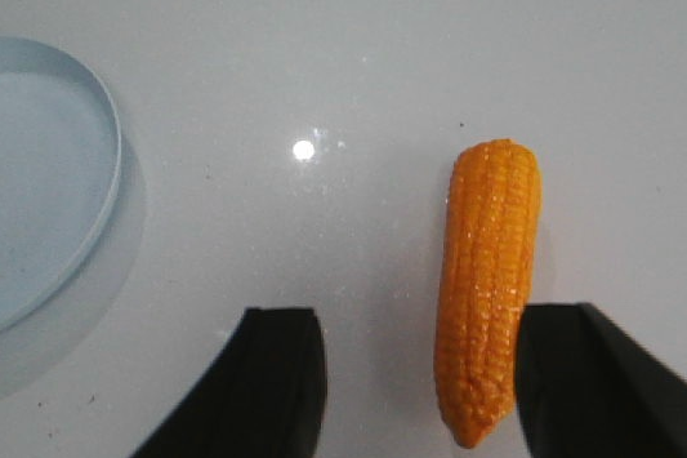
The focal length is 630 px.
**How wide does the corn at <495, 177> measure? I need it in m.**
0.04 m

